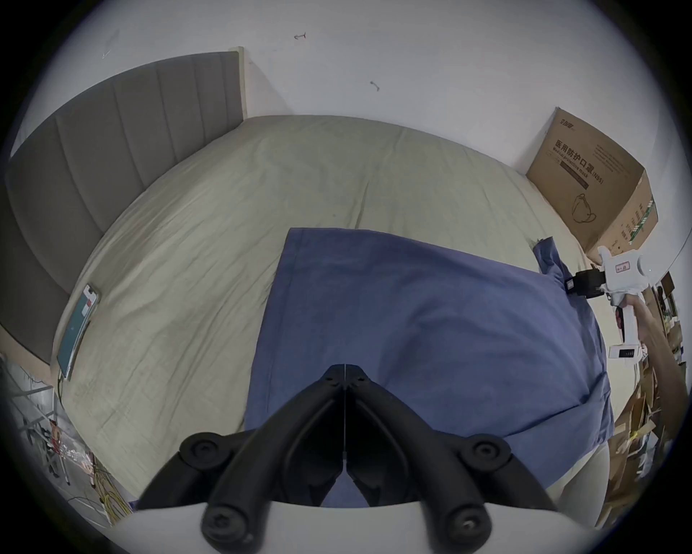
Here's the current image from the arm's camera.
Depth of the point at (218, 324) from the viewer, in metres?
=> Its depth is about 0.178 metres.
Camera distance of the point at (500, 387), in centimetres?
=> Around 15.5 centimetres.
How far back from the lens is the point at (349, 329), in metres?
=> Its depth is about 0.189 metres.
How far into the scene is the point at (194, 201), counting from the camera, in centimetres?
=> That's 28.7 centimetres.
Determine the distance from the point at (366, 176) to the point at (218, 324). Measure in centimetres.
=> About 35.1 centimetres apart.
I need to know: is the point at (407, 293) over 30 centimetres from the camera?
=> no
